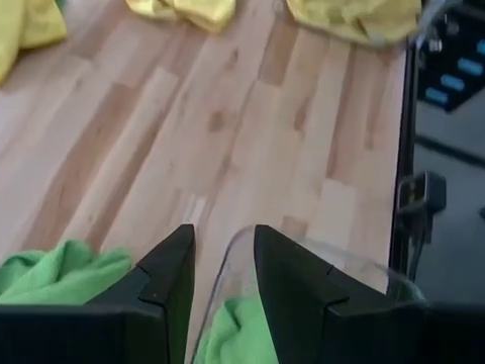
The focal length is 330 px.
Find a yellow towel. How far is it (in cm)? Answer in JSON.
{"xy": [372, 21], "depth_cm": 51.5}
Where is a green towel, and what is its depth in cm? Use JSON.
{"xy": [62, 276], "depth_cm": 31.5}
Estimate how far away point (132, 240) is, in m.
0.36
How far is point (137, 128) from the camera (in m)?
0.42
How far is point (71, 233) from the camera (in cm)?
35.7
